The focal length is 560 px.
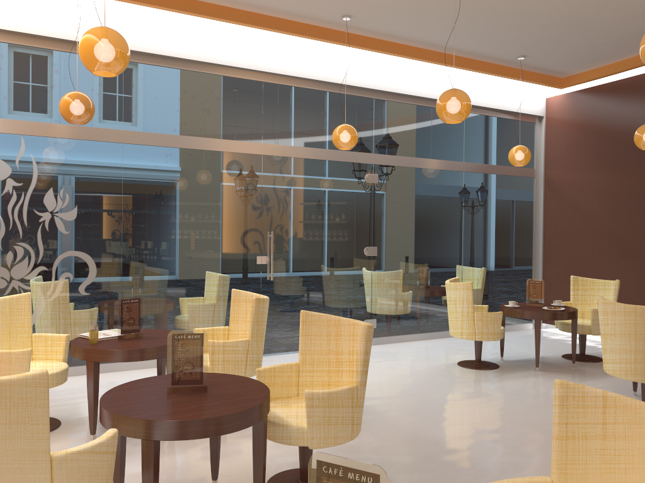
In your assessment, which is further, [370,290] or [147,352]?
[370,290]

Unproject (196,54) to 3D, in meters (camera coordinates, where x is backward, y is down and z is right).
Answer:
(-6.37, -2.14, -1.44)

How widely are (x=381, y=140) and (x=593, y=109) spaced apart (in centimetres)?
338

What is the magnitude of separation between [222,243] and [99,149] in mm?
1702

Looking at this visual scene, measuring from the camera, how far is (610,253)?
8.14 metres

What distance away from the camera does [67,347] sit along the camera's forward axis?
4.61m

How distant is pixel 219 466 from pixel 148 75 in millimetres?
4380

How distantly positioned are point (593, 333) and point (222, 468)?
16.3 ft

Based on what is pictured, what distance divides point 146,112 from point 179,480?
4.16 m

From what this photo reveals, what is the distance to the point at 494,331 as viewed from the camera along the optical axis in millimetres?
6260

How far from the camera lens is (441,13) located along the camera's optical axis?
621 cm

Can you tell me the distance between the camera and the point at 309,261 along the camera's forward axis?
7.22m

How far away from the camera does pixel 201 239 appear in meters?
6.53

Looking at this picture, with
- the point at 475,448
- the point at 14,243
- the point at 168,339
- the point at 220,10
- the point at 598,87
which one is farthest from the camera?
the point at 598,87

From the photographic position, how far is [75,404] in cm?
495

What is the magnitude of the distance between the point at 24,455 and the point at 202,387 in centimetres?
103

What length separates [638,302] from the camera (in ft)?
25.5

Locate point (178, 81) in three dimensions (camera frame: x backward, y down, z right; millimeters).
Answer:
(-6371, -1828, -1641)

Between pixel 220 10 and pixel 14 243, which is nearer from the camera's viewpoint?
pixel 14 243

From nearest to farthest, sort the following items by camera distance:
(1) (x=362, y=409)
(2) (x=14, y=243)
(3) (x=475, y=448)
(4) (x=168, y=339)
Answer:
(4) (x=168, y=339), (1) (x=362, y=409), (3) (x=475, y=448), (2) (x=14, y=243)

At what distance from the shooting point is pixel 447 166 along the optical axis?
27.2ft

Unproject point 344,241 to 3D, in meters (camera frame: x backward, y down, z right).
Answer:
(-7.46, 0.00, 0.29)

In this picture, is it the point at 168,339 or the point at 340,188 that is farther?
the point at 340,188
